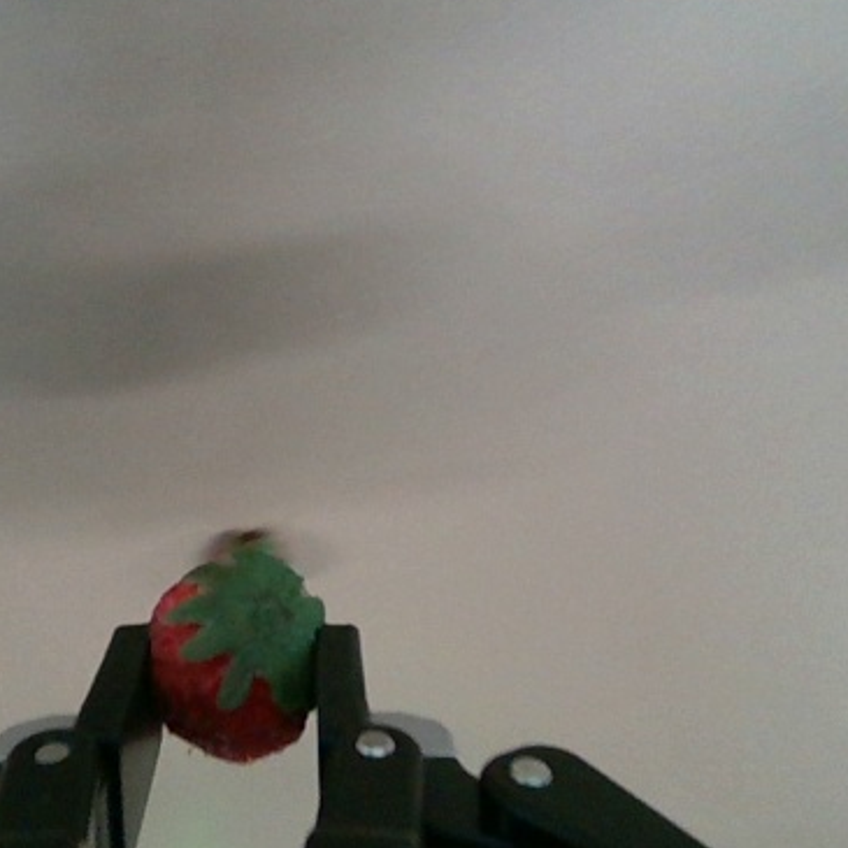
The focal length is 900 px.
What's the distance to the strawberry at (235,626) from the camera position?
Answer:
roughly 14.4 centimetres
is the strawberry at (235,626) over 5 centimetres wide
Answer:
no
